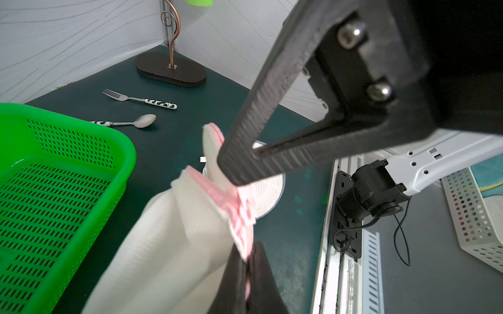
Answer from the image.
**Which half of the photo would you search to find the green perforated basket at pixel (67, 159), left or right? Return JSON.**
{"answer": "left"}

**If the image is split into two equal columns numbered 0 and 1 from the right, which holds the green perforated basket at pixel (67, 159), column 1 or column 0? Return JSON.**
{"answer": "column 1"}

